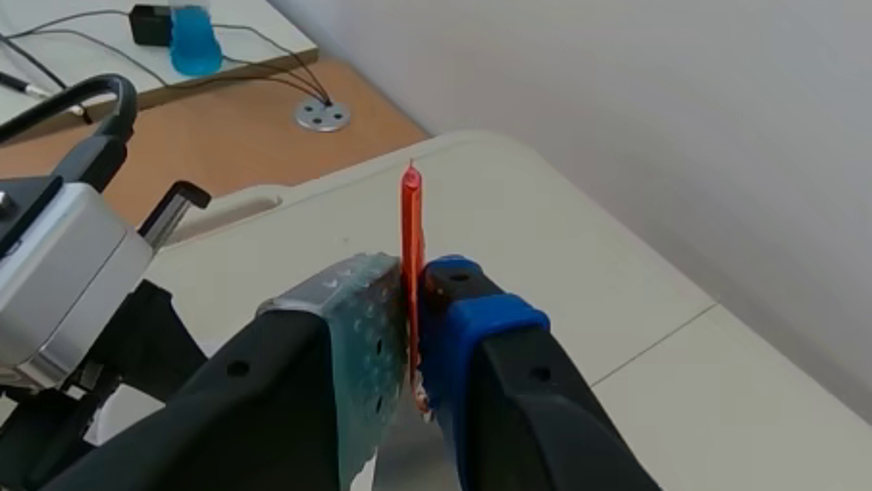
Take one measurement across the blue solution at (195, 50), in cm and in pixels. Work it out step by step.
Real span: about 9.1 cm
Endpoints: (188, 8), (200, 76)
Apparent span = sqrt((200 - 188)^2 + (76 - 8)^2) = 69 px
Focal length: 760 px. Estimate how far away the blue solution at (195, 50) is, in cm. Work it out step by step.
Distance = focal length * real span / apparent span = 760 * 9.1 / 69 = 100.2 cm
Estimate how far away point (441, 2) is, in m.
0.91
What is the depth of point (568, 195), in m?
0.64
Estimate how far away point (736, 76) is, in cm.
65.4
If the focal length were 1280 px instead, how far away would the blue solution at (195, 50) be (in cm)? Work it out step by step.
Distance = focal length * real span / apparent span = 1280 * 9.1 / 69 = 168.8 cm
